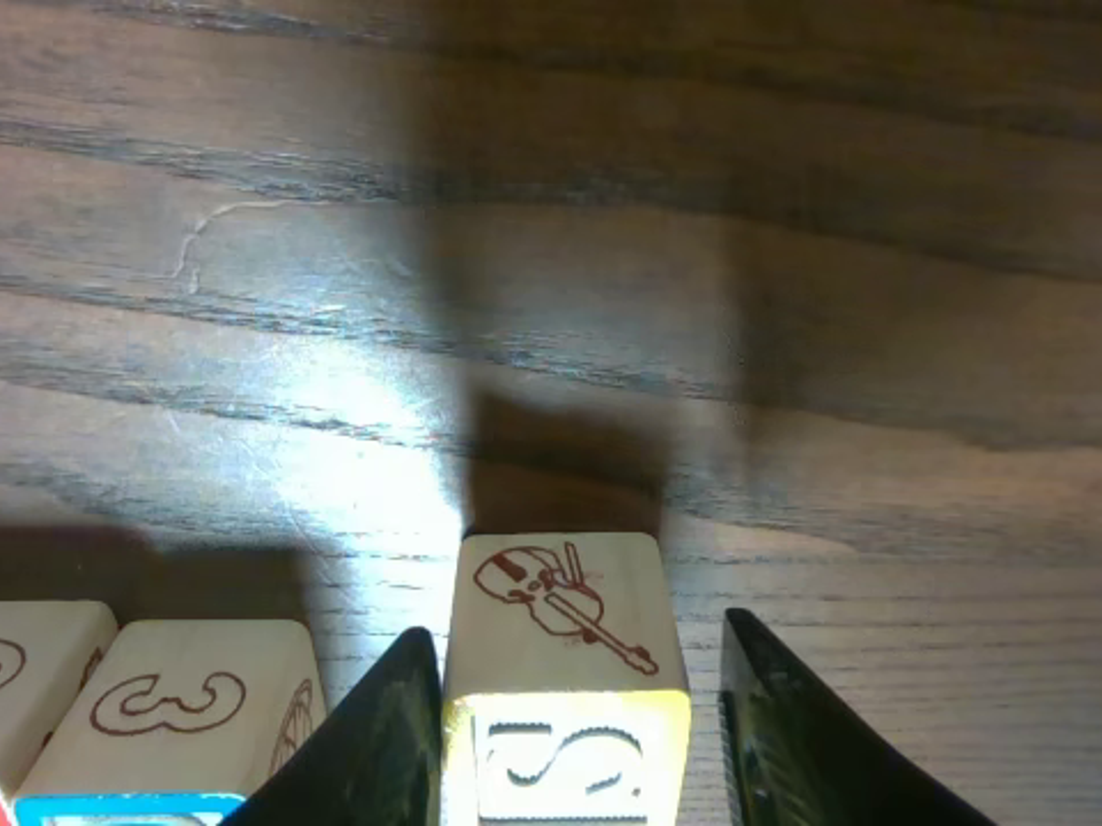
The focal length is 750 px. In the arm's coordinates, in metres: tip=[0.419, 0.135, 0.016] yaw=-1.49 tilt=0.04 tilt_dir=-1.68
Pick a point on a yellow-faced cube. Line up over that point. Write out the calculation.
Yellow-faced cube: at (563, 664)
Going straight down, the gripper lands at: (558, 682)
Error right in the image ≈ 0.001 m
Error up in the image ≈ 0.007 m
Image right, in the arm's axes = (cos(yaw), sin(yaw)) = (cos(-1.49), sin(-1.49)) = (0.081, -0.997)
Image up, in the arm's axes = (-sin(yaw), cos(yaw)) = (0.997, 0.081)
Move = error right × image right + error up × image up = 0.001 × (0.081, -0.997) + 0.007 × (0.997, 0.081) = (0.007, 0.000) m
Goal = tip + move = (0.419, 0.135) + (0.007, 0.000) = (0.426, 0.135) m
Distance to move = √(0.007² + 0.000²) = 0.007 m
Lined up to begin with (within 0.02 m)? 0.007 < 0.02, so yes
